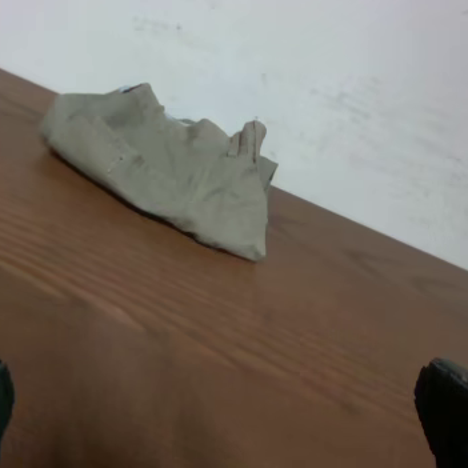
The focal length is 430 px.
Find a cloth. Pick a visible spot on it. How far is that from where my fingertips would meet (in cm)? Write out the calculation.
Where the fingertips would meet: at (213, 382), depth ≈ 9.5 cm
Cloth: at (192, 174), depth ≈ 46.2 cm
Ahead = object depth - fingertip depth = 46.2 - 9.5 = 36.7 cm
Right of the fingertips ≈ -2.6 cm
Down from the fingertips ≈ -9.3 cm
Distance = √(ahead² + right² + down²) = √(36.7² + (-2.6)² + (-9.3)²) = 37.9 cm
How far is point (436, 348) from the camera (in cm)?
45.2
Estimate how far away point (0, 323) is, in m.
0.28
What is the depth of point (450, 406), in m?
0.08
